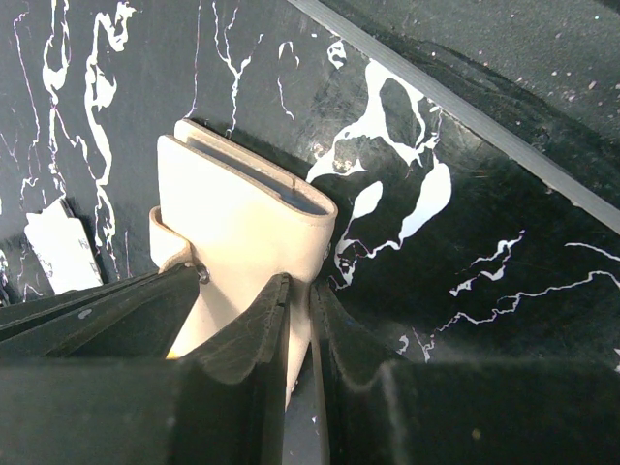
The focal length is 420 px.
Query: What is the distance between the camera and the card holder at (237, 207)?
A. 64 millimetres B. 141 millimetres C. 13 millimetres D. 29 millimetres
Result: B.
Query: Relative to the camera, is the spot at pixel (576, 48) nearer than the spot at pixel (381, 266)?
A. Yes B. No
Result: A.
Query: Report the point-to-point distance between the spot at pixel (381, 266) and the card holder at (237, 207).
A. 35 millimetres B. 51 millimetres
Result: B.
